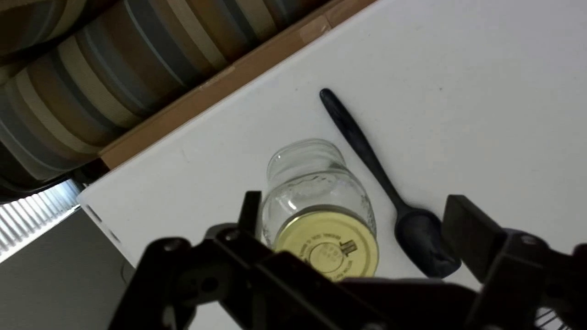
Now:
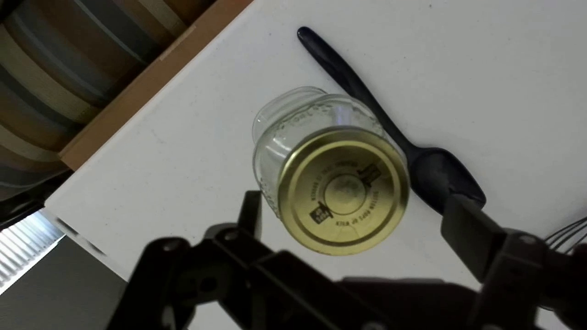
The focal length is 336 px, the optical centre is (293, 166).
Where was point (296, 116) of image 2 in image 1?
[302, 181]
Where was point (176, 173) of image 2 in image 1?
[196, 188]
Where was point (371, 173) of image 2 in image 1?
[350, 247]
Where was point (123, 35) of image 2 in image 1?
[173, 62]
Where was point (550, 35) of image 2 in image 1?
[543, 131]
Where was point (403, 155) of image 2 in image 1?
[395, 209]
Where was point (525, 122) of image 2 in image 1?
[509, 201]
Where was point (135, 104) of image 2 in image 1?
[171, 123]
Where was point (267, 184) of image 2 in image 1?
[269, 231]
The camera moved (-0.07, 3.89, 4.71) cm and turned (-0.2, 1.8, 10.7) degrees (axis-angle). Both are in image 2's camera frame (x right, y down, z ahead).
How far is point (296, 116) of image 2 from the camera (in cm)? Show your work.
In image 1: (302, 181)
Lens distortion: small
Without the rotation = (302, 181) rotated by (0.2, -1.8, -10.7) degrees = (294, 179)
Shift in y = 179 - 116 = 63 px
Pixels from centre = 179 - 166 = 13 px
Depth = (focal length * move down - pixels from centre * move ahead) / shift = (336 * 3.89 - 13 * 4.71) / 63 = (1307.04 - 61.23) / 63 = 1245.81 / 63 = 19.8 cm
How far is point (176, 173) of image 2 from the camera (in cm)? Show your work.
In image 1: (196, 188)
Lens distortion: small
Without the rotation = (196, 188) rotated by (0.2, -1.8, -10.7) degrees = (190, 206)
Shift in y = 206 - 173 = 33 px
Pixels from centre = 206 - 166 = 40 px
Depth = (focal length * move down - pixels from centre * move ahead) / shift = (336 * 3.89 - 40 * 4.71) / 33 = (1307.04 - 188.4) / 33 = 1118.64 / 33 = 33.9 cm
